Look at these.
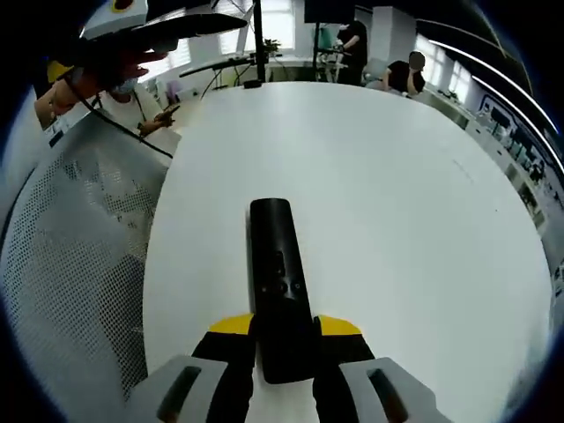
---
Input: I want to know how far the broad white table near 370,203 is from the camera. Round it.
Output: Approx. 19 centimetres.
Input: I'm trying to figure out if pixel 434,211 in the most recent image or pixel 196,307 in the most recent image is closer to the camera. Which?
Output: Pixel 196,307 in the most recent image.
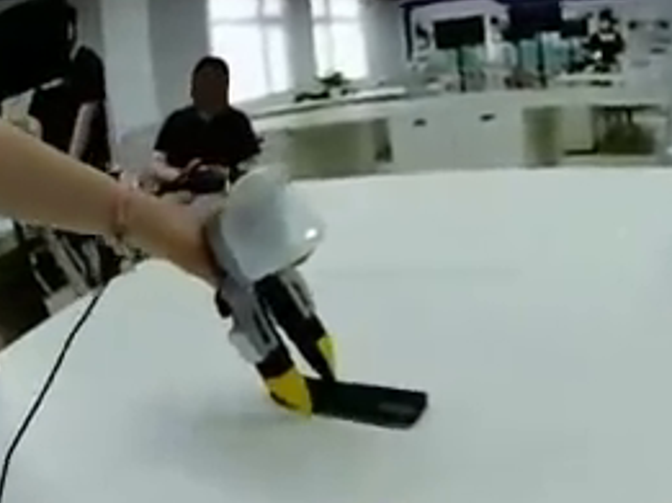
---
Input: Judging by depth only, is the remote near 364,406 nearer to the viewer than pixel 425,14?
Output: Yep.
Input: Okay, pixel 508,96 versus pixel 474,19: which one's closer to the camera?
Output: Pixel 508,96.
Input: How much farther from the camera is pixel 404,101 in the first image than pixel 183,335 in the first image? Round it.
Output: Approx. 41 centimetres.
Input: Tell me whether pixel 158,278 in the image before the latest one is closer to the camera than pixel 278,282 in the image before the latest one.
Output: Nope.
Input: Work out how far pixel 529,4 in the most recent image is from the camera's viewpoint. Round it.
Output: Approx. 405 centimetres.
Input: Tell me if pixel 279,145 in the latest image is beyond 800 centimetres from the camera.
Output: Nope.
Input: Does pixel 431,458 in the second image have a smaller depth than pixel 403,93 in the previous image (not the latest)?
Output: Yep.
